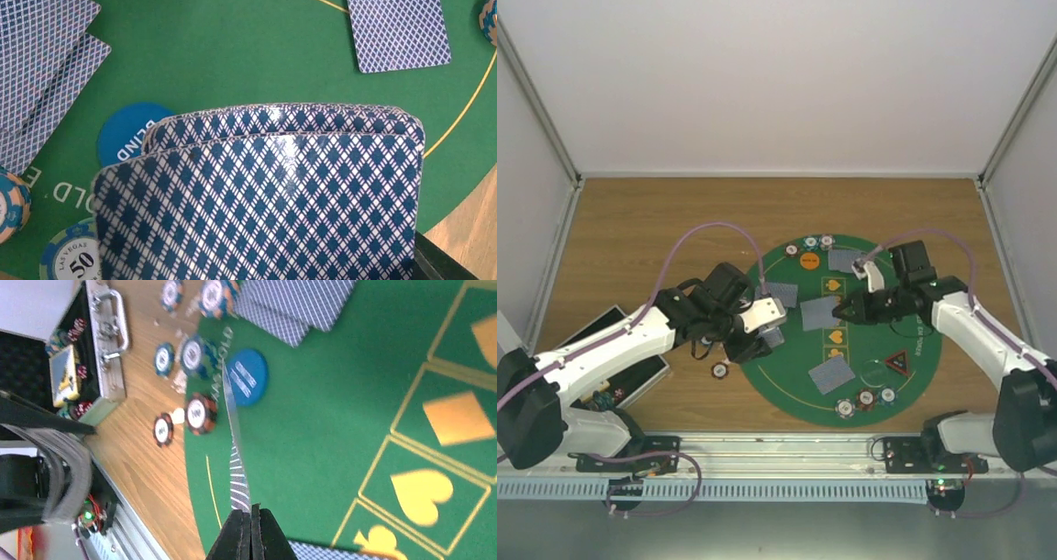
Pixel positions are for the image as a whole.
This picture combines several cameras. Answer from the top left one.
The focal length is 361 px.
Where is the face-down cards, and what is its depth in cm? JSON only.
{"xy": [394, 4], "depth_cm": 23.0}
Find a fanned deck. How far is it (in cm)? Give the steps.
Pixel: (261, 216)
Opposite edges: (95, 219), (415, 219)
Span in pixels = 415 - 95 = 320 px
Physical span ≈ 5.8 cm
Distance = focal length · physical span / span in pixels = 361 · 5.8 / 320 = 6.5 cm
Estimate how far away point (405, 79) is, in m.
0.225
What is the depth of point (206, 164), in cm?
6.3
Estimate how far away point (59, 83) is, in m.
0.197
